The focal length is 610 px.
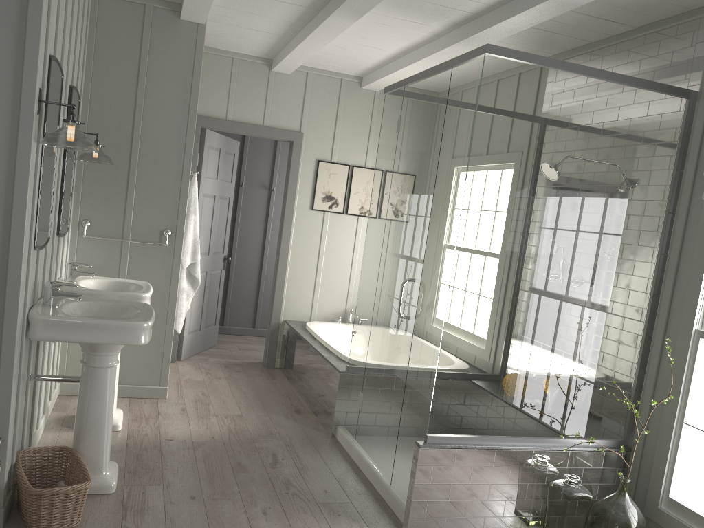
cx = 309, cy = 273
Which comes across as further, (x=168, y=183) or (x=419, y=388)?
(x=168, y=183)

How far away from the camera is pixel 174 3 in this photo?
4128 millimetres

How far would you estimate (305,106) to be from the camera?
18.0ft

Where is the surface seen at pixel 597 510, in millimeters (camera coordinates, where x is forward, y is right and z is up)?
(3037, 1436, -1184)

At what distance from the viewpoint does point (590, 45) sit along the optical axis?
152 inches

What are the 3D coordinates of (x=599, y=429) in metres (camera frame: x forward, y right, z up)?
(3.24, 1.54, -0.83)

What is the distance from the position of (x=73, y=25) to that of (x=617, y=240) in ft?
10.0

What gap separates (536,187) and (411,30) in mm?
1702

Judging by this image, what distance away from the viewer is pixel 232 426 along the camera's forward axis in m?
4.11

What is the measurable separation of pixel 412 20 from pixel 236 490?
119 inches

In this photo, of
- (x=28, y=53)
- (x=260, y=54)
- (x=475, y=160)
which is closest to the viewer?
(x=28, y=53)

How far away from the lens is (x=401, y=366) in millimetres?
3315

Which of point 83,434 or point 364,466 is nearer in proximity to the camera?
point 83,434

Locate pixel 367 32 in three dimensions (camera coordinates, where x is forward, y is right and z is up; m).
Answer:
(4.24, 0.41, 1.68)

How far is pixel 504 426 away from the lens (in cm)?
308

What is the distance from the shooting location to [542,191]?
2.96 metres

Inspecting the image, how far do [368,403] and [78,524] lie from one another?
5.75 ft

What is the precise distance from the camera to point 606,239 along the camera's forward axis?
3.09 meters

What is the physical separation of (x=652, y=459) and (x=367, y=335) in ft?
5.47

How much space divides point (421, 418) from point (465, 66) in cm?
174

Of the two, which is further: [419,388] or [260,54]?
[260,54]

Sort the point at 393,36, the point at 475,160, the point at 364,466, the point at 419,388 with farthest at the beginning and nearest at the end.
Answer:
1. the point at 393,36
2. the point at 364,466
3. the point at 419,388
4. the point at 475,160

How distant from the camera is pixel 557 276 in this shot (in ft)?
10.0
